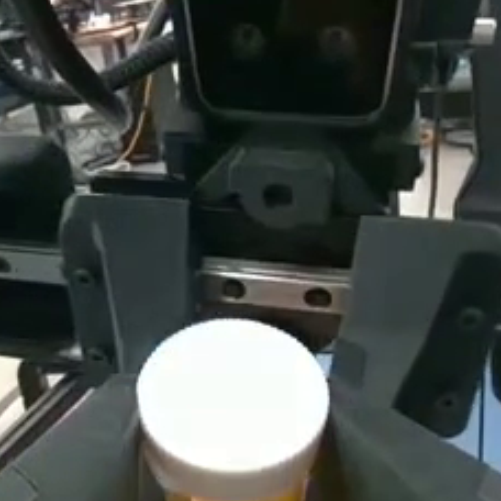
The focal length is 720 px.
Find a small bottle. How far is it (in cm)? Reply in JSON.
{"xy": [231, 383], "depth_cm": 9.5}
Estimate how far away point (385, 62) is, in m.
0.146
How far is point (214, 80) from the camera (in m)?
0.158
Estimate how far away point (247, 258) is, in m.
0.170
